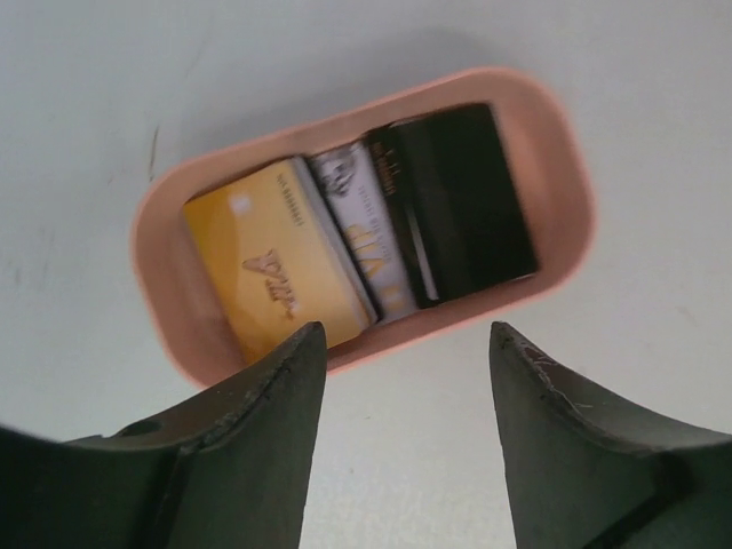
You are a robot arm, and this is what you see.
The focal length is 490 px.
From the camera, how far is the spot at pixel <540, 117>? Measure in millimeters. 219 mm.
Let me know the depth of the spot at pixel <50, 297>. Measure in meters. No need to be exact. 0.24 m.
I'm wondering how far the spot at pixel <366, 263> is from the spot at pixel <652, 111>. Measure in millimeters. 173 mm.
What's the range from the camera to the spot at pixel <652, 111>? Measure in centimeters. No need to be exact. 25 cm.
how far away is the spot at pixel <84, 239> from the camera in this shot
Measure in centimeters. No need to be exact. 25 cm.
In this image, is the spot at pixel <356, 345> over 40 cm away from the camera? No.
